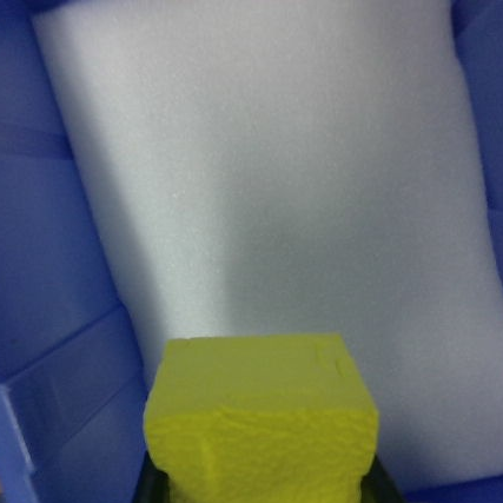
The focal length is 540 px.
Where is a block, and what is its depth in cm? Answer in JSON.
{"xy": [259, 452], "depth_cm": 14.5}
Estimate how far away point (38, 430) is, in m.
0.17
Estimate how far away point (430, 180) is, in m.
0.23
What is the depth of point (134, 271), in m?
0.26
